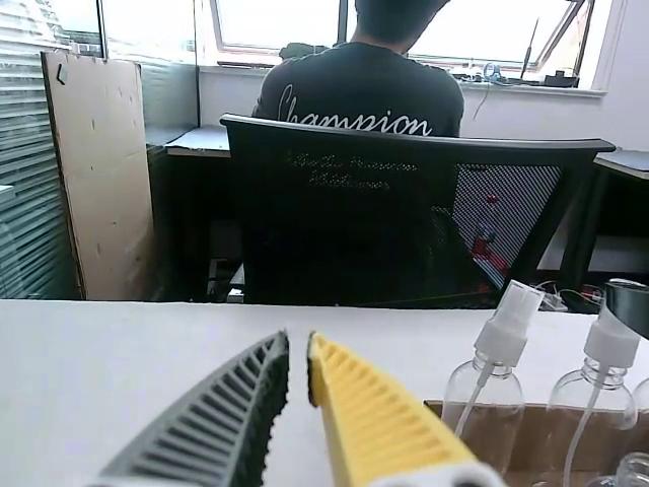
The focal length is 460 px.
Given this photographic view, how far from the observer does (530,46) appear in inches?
109.07

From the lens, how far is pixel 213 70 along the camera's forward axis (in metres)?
2.537

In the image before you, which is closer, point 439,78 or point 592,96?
point 439,78

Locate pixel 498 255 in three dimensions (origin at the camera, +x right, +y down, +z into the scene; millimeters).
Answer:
(274, 17, 728)

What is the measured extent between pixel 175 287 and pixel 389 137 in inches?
66.04

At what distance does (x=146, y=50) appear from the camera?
1687 mm

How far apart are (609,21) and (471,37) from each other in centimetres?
74.0

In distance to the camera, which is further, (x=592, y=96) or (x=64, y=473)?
(x=592, y=96)

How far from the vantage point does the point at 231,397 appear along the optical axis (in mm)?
101

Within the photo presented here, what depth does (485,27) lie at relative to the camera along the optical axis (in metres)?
2.738

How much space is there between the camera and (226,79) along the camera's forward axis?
2.547 metres

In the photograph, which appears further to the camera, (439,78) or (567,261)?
(567,261)

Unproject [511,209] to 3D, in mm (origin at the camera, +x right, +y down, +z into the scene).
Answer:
(271, -51, 670)

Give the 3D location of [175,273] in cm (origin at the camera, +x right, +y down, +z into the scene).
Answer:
(-67.0, 12.9, 204.8)

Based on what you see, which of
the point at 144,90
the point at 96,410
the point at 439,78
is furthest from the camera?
the point at 144,90

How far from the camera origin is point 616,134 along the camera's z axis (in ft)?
8.748

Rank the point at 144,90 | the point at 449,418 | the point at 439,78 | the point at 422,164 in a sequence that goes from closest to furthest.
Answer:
1. the point at 449,418
2. the point at 422,164
3. the point at 439,78
4. the point at 144,90

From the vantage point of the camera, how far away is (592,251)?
97.60 inches

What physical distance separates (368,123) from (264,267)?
0.371 metres

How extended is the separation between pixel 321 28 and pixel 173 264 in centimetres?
153.5

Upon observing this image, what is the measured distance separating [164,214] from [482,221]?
59.20 inches

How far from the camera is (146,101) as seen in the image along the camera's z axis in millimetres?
1701

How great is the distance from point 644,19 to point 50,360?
3142 mm
